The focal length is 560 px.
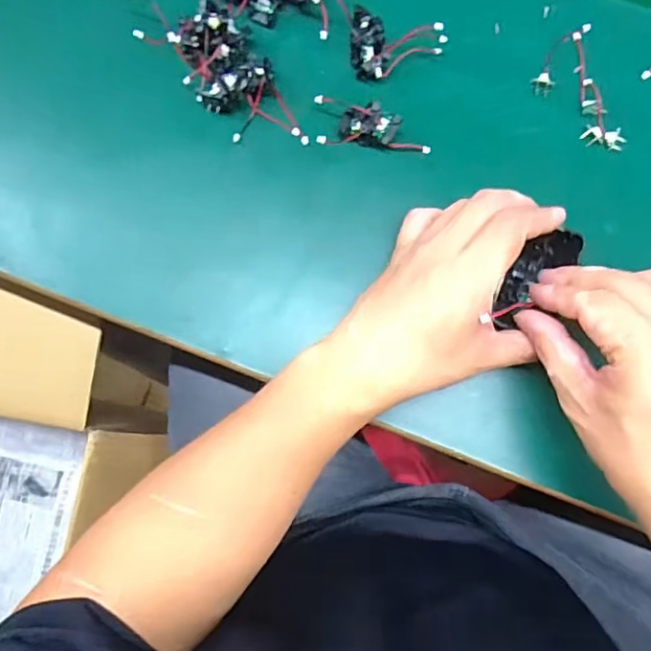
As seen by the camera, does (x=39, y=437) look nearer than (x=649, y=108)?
No

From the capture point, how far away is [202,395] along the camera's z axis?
0.537 m

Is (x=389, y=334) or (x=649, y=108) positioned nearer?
(x=389, y=334)

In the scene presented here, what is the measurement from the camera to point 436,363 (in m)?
0.318

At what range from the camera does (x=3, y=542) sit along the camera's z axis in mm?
627

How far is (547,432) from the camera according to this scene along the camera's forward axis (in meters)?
0.382

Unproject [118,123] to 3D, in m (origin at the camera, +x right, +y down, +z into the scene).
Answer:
(-0.148, -0.144, 0.402)

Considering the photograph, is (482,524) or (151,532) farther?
(482,524)

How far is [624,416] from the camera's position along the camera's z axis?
27.3 cm

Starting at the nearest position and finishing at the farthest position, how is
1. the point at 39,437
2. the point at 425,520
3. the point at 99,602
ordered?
the point at 99,602 → the point at 425,520 → the point at 39,437

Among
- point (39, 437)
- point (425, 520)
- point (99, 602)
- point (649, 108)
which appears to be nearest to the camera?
point (99, 602)

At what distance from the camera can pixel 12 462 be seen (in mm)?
628

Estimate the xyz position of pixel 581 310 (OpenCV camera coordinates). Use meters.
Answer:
(0.135, -0.008, 0.296)

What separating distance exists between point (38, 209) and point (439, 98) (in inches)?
11.60

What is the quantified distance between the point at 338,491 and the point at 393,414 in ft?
0.561

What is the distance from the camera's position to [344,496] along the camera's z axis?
0.527 meters

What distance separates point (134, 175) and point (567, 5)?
332 millimetres

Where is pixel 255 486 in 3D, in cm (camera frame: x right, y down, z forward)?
(-4.0, 9.1, 31.9)

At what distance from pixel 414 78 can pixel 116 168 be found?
22.1 centimetres

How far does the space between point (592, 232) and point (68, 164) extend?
376 mm

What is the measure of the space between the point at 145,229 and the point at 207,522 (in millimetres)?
209

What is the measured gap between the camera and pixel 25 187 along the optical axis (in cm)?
40.1

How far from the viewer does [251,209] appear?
403mm
